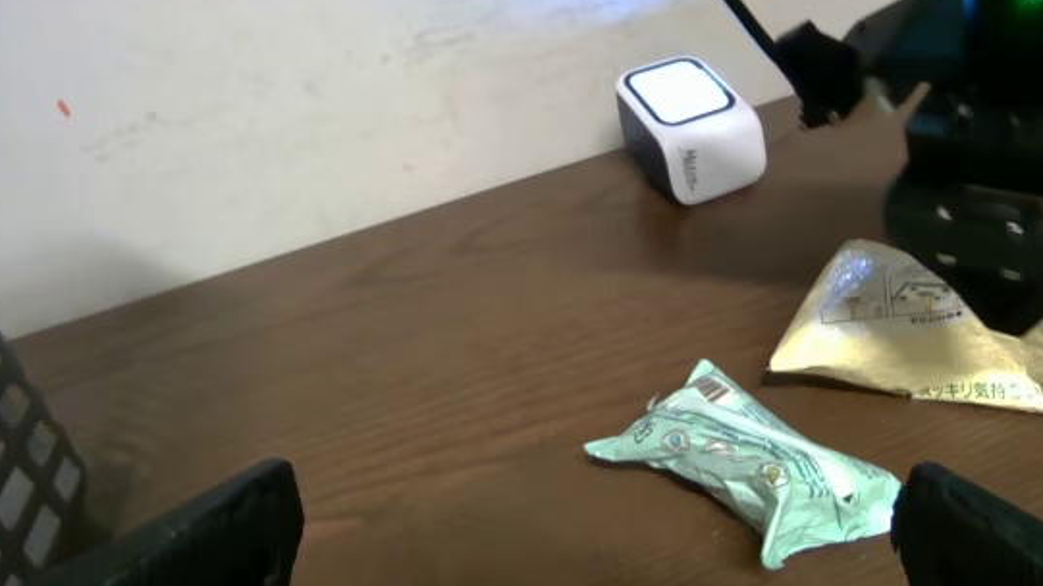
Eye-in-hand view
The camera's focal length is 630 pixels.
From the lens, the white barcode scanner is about 48 cm away.
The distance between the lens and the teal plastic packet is 24 cm.
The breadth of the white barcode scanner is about 11 cm.
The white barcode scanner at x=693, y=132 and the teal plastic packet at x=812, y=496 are 31 cm apart.
